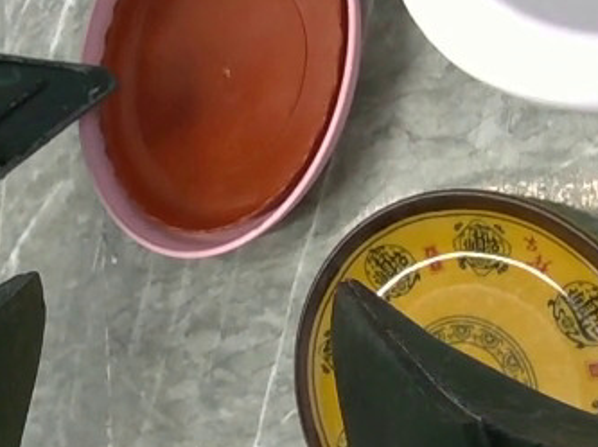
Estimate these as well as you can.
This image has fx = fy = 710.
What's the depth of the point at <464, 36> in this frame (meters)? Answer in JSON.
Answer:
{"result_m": 0.115}
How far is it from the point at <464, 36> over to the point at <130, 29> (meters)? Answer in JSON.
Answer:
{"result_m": 0.330}
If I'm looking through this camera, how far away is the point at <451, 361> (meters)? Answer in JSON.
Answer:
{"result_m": 0.100}
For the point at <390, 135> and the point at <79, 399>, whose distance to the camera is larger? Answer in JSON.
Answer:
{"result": "point at <79, 399>"}
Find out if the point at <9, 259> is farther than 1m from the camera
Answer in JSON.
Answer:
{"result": false}
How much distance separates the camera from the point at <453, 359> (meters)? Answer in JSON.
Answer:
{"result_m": 0.101}
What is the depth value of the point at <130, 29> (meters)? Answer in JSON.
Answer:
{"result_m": 0.408}
